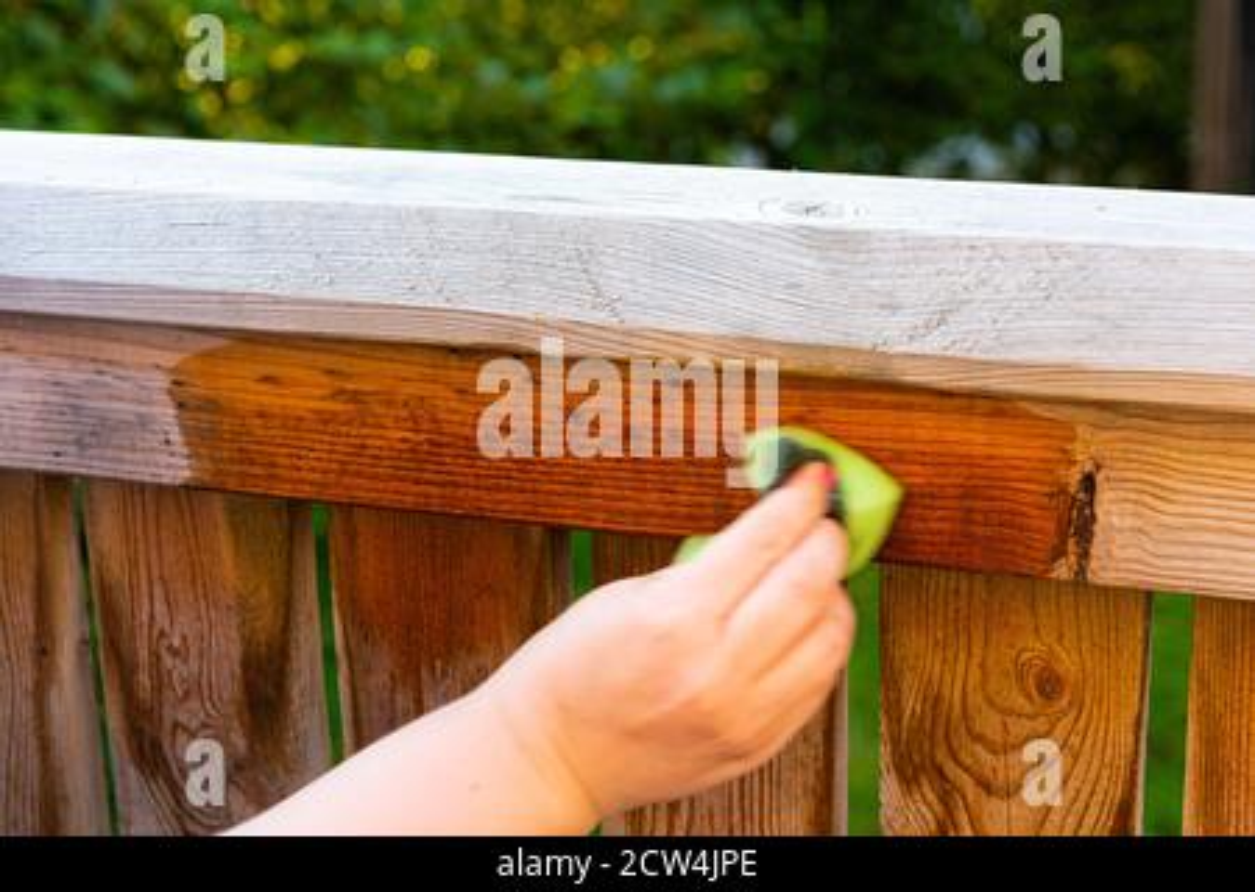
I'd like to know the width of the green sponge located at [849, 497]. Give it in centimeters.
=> Something like 7.5 cm.
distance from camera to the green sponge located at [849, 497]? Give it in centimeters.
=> It's about 144.6 cm away.
